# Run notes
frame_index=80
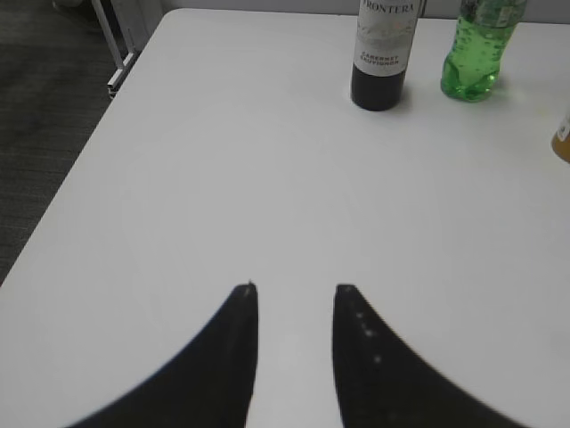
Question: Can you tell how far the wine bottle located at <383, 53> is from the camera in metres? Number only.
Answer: 0.452

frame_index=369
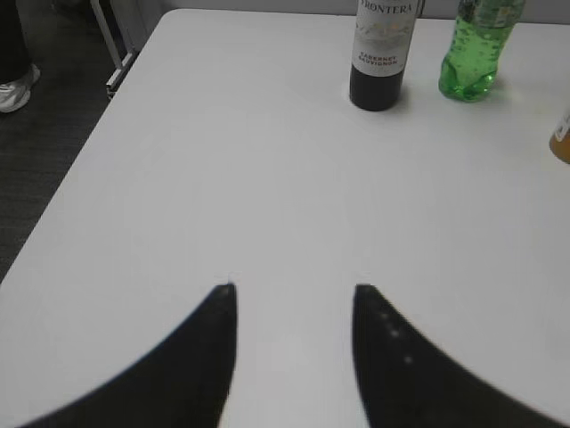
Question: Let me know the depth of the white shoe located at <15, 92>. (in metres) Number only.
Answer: 1.739

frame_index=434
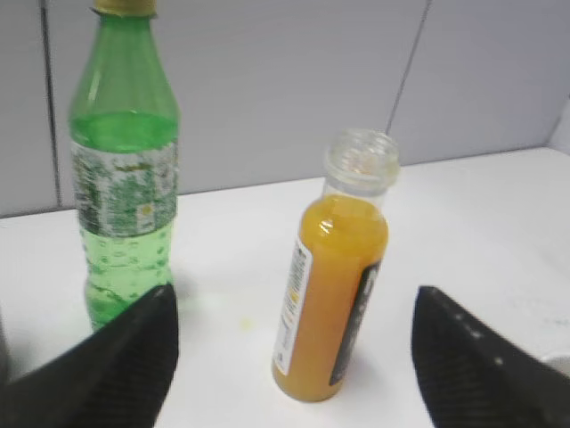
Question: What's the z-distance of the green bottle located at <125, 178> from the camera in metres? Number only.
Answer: 0.256

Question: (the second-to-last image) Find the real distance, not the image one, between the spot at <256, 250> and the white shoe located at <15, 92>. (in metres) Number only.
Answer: 1.758

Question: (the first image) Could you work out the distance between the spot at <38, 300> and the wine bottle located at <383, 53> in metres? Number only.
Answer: 0.400

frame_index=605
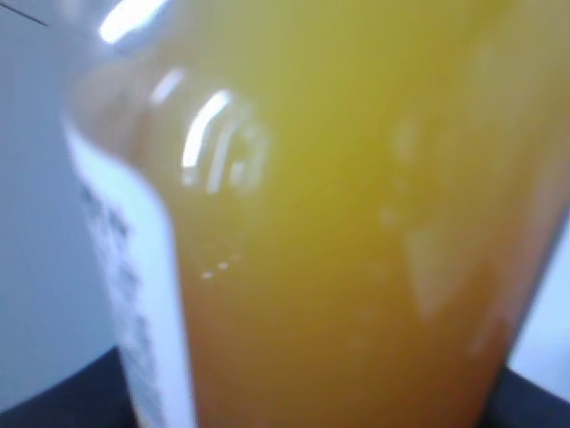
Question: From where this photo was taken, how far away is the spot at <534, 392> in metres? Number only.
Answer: 0.071

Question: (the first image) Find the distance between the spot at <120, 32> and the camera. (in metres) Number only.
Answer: 1.810

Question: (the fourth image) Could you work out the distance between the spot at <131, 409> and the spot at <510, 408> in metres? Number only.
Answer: 0.057

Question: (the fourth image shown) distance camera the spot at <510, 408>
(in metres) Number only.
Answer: 0.065

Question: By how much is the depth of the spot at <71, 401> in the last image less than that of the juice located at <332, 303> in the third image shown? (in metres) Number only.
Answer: 0.183

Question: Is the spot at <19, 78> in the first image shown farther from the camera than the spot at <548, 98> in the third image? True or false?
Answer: true

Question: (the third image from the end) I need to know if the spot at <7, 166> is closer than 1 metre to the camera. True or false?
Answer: false

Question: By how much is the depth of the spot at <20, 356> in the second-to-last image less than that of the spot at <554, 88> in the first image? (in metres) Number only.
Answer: 0.229

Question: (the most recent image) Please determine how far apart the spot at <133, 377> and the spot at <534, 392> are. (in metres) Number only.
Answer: 0.066

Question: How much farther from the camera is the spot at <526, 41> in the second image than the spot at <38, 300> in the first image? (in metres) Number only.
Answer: 0.219

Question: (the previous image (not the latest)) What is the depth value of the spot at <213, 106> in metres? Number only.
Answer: 0.475

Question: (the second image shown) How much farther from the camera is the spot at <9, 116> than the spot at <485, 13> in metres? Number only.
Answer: 1.283

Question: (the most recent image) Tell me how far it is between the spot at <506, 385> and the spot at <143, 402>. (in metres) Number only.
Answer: 0.060

